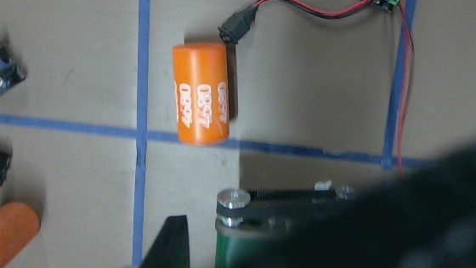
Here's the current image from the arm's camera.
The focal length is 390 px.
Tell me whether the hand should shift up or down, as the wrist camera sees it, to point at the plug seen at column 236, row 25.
up

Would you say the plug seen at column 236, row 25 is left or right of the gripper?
left

